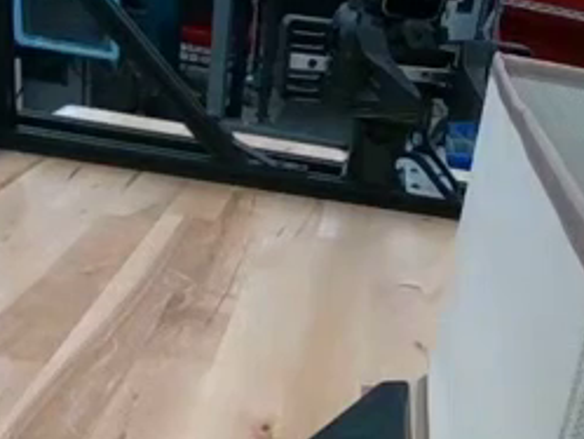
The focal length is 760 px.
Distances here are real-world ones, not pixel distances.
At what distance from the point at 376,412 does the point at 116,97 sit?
2766 millimetres

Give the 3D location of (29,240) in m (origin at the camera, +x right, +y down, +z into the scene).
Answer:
(-0.186, 0.018, 0.608)

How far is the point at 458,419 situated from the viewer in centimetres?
32.2

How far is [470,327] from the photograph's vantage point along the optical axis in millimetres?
322

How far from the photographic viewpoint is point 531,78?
39.7 centimetres

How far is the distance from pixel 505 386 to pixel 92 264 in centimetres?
40.4

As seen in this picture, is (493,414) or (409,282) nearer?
(493,414)

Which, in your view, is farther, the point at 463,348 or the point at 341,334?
the point at 341,334

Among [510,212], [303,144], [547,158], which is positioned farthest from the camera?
[303,144]

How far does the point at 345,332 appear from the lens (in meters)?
0.521

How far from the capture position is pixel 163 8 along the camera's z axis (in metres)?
2.730

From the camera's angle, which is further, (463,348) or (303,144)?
(303,144)

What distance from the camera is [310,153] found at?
0.836 meters

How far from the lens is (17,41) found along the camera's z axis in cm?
80.7

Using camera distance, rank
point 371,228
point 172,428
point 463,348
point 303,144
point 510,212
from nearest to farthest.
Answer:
point 510,212 → point 463,348 → point 172,428 → point 371,228 → point 303,144

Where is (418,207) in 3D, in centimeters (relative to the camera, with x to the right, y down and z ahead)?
(12.9, -1.2, 76.5)

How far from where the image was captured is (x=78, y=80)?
110.31 inches

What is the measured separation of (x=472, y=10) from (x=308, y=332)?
31.5 centimetres

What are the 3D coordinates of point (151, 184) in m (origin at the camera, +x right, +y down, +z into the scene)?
(-0.124, -0.030, 0.748)

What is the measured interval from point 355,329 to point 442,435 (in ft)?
0.550

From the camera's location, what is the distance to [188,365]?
46.9 cm

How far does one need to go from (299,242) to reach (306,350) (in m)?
0.175

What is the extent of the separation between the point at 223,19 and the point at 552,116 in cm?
251.4
